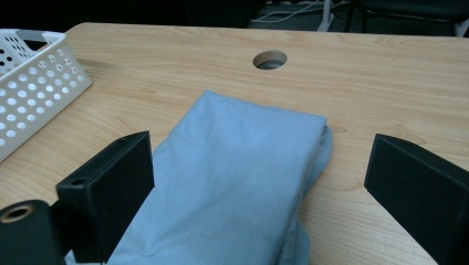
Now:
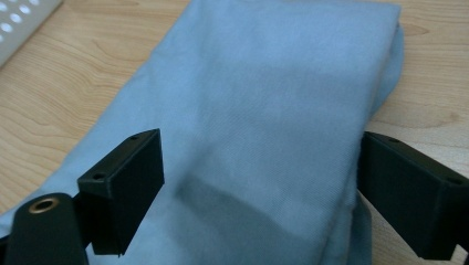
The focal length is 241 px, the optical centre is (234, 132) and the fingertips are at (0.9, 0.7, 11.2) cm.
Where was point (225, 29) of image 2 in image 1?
[223, 124]
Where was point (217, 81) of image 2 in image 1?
[219, 158]
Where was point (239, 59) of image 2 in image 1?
[233, 145]
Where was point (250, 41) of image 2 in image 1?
[239, 134]
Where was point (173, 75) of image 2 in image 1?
[188, 151]
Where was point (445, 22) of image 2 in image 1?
[355, 125]
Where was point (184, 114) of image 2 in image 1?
[196, 178]
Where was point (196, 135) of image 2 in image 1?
[205, 191]
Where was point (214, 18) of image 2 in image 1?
[215, 115]
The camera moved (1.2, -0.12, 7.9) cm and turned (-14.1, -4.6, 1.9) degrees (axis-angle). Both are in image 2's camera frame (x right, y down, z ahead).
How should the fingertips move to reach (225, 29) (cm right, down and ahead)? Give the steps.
In image 1: (223, 124)
Lens distortion: small
With the camera's turn undone = (223, 124) rotated by (14.1, 4.6, -1.9) degrees = (241, 63)
Parallax in y = 63 - 29 = 34 px
Pixels from centre = 63 - 132 = -69 px
Depth = (focal length * move down - pixels from centre * move ahead) / parallax = (241 * (-0.12) - (-69) * 7.9) / 34 = (-28.92 - (-545.1)) / 34 = 516.18 / 34 = 15.2 cm
Right of the camera = (x - centre x) * depth / focal length = (225 - 234) * 15.2 / 241 = -0.6 cm
Down from the camera = (y - centre y) * depth / focal length = (29 - 132) * 15.2 / 241 = -6.5 cm
Offset = (right, down, depth) - fingertips = (-0.6, -6.5, 15.2) - (0.9, 0.7, 11.2) = (-1.5, -7.2, 4.0) cm
Between the fingers? no
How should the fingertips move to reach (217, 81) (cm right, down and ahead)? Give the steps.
In image 1: (219, 158)
Lens distortion: small
With the camera's turn undone = (219, 158) rotated by (14.1, 4.6, -1.9) degrees = (238, 99)
Parallax in x = 238 - 217 = 21 px
Pixels from centre = 238 - 234 = 4 px
Depth = (focal length * move right - pixels from centre * move ahead) / parallax = (241 * 1.2 - 4 * 7.9) / 21 = (289.2 - 31.6) / 21 = 257.6 / 21 = 12.3 cm
Right of the camera = (x - centre x) * depth / focal length = (217 - 234) * 12.3 / 241 = -0.9 cm
Down from the camera = (y - centre y) * depth / focal length = (81 - 132) * 12.3 / 241 = -2.6 cm
Offset = (right, down, depth) - fingertips = (-0.9, -2.6, 12.3) - (0.9, 0.7, 11.2) = (-1.8, -3.3, 1.1) cm
Between the fingers? no
